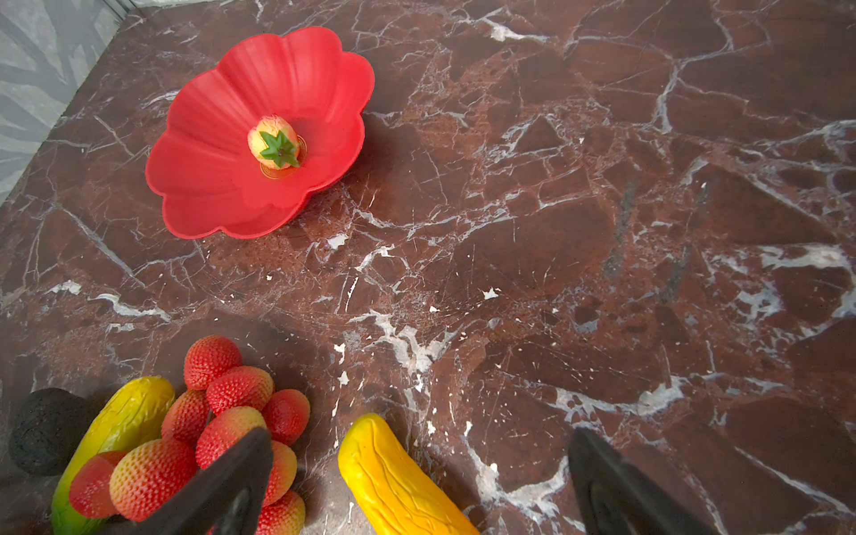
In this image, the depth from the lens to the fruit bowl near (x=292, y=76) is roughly 36 cm.
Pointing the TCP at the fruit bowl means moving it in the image up.
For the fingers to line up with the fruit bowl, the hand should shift 14 cm to the left.
